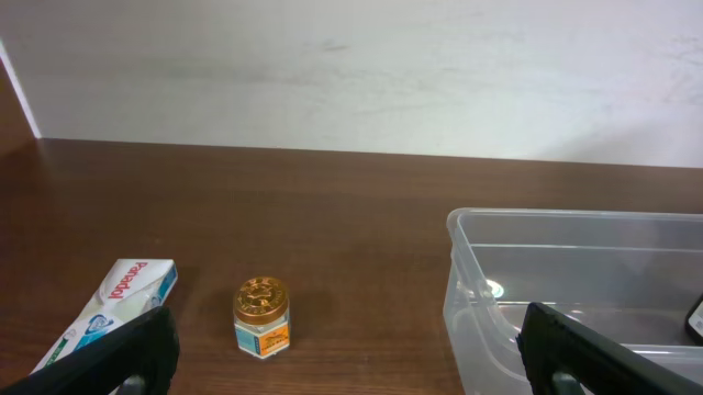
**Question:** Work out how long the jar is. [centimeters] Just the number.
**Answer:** 6.0

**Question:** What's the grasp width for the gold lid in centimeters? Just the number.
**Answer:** 3.9

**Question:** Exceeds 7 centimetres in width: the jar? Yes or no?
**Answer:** no

